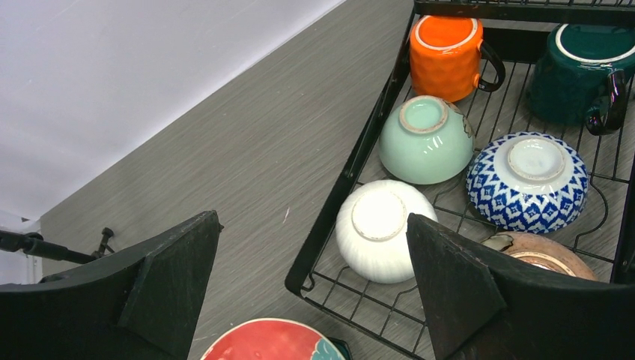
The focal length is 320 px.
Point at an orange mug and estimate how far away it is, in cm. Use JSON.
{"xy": [448, 46], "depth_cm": 36.8}
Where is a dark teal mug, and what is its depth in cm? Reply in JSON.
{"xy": [585, 67], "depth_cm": 30.4}
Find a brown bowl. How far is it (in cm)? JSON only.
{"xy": [530, 247], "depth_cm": 27.1}
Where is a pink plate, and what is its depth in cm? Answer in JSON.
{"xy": [265, 339], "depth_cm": 36.2}
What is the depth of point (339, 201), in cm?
40.4
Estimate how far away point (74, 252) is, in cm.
41.0
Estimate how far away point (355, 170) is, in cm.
41.3
